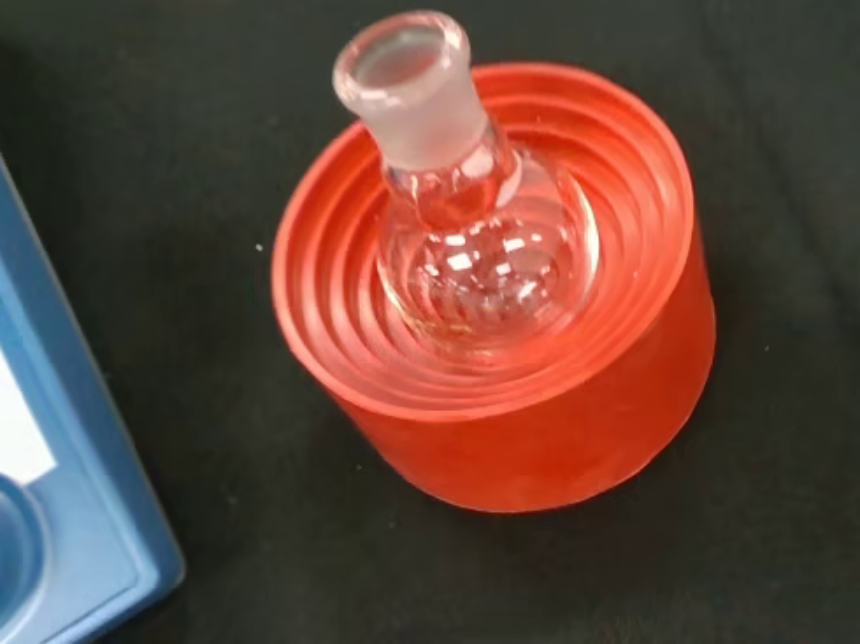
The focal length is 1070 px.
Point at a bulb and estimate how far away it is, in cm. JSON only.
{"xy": [490, 248], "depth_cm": 22.5}
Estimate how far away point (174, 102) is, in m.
0.347
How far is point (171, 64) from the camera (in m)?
0.358
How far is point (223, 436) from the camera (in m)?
0.276
